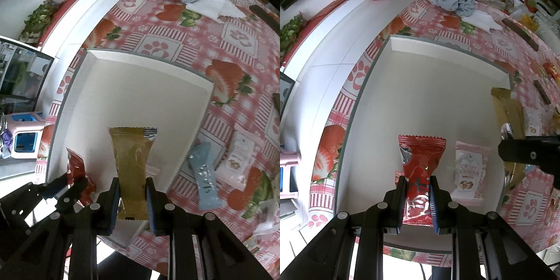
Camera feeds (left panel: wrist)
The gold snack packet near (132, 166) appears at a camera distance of 101 millimeters.
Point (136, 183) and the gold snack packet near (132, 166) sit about 15 millimeters from each other.
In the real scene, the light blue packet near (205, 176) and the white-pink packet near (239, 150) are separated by 61 millimeters, point to point.
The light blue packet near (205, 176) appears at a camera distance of 154 millimeters.
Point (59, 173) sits 225 millimeters from the camera.
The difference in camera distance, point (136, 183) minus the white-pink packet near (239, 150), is -39 millimeters.
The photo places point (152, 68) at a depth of 167 millimeters.
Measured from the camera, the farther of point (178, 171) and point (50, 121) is point (50, 121).
